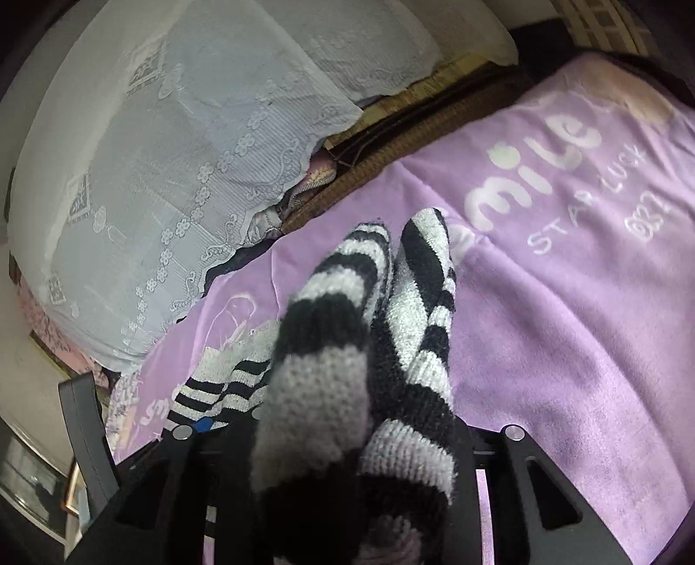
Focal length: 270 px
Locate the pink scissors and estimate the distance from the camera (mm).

I can't tell, because I don't see any pink scissors.

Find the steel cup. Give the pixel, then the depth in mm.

I'd need a view that shows the steel cup, and this one doesn't.

Where in the image do you see the purple blanket, and how far from the camera (in mm)?

(x=565, y=304), 115 mm

Distance, the surface at (x=253, y=210) to the surface at (x=167, y=364)? Tell me briefly.

That's roughly 414 mm.

Roughly how far is the surface at (x=474, y=124) from the surface at (x=494, y=295) in the actual scene? Tell me briefly.

roughly 259 mm

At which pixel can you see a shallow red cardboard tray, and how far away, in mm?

I'd need a view that shows the shallow red cardboard tray, and this one doesn't.

